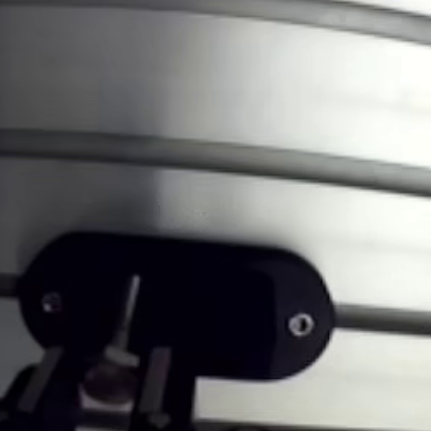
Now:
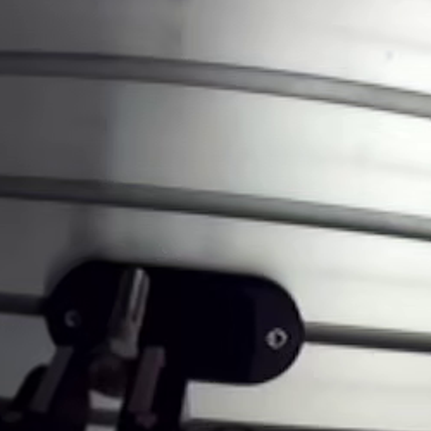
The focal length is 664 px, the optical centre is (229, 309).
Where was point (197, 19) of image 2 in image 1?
out of view
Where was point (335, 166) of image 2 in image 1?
[373, 113]
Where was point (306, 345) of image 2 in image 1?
[336, 332]
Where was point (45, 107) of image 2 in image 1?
[18, 44]
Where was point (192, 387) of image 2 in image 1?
[201, 383]
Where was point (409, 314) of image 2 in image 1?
out of view
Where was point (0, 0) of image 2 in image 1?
out of view
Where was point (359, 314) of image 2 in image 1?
[400, 294]
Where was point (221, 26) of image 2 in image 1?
out of view
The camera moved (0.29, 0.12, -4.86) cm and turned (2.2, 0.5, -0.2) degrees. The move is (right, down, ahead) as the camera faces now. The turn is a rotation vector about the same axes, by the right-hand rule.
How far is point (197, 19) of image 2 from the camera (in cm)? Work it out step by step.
In image 1: out of view, so can't triangulate
Estimated depth: about 23.1 cm
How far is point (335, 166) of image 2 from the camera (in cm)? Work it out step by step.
In image 1: (373, 113)
Lens distortion: too large to triangulate
Estimated depth: about 25.3 cm
